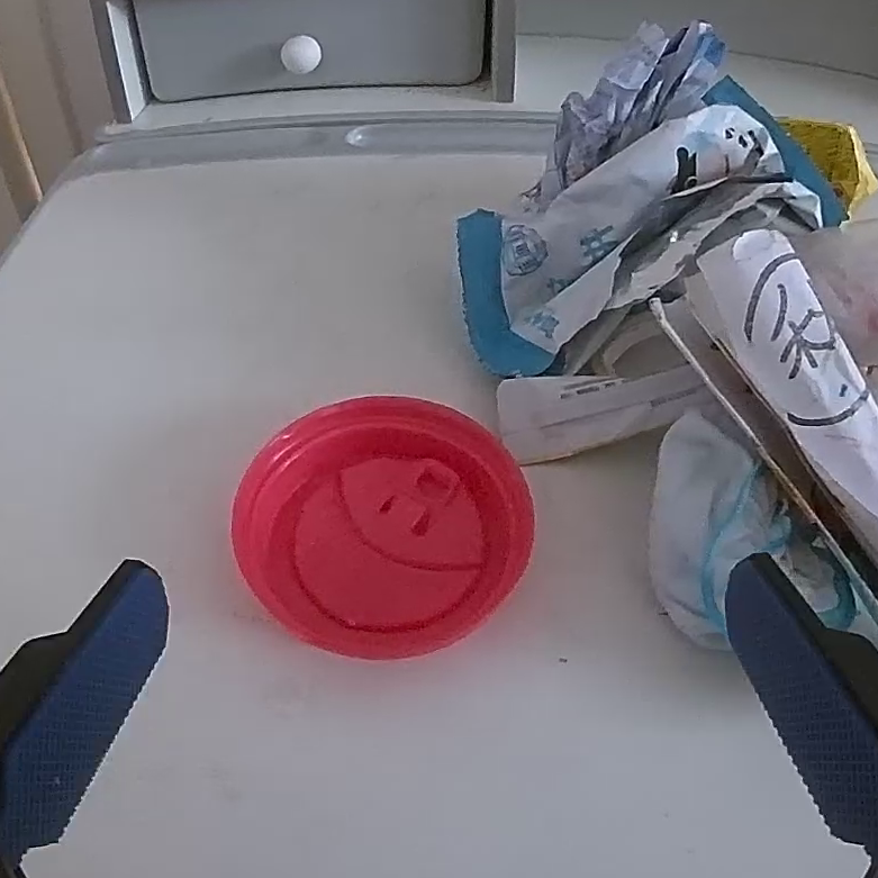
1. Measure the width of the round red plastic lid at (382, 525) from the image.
8.6 cm
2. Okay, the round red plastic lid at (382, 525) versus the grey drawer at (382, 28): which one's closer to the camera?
The round red plastic lid
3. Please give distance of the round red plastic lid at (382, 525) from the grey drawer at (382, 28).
32.3 cm
